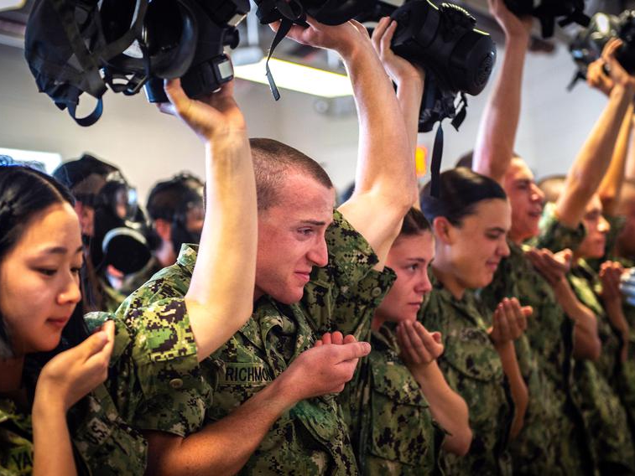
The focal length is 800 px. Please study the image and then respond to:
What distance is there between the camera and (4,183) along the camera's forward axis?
1097 mm

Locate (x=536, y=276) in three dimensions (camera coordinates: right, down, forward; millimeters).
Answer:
(714, 125, 2603)

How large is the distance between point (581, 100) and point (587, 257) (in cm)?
314

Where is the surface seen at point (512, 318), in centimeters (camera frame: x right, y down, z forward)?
(53, 22, 216)

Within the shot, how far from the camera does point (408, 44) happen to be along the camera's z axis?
1785 mm

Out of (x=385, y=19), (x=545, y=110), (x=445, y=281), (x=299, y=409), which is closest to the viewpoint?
(x=299, y=409)

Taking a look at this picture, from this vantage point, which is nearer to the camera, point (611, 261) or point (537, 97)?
point (611, 261)

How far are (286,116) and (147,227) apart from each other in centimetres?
62

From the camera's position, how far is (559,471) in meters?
2.50

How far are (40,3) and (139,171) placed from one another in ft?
10.2

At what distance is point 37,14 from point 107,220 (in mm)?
1144

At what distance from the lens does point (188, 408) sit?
4.08 feet

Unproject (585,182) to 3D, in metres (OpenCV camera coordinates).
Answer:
(0.93, -0.19, 2.78)

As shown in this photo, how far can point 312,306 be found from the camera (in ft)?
5.27

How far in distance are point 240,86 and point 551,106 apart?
4498 mm

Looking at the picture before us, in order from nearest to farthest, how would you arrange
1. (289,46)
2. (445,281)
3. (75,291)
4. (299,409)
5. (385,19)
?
(75,291) < (299,409) < (385,19) < (445,281) < (289,46)

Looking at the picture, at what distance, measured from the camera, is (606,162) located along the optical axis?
9.15 ft

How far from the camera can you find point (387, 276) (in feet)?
5.50

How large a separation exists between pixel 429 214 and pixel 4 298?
1.51 meters

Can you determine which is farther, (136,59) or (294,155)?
(294,155)

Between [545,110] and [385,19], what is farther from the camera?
[545,110]

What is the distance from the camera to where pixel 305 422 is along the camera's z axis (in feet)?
4.68

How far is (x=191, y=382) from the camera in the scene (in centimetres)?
125
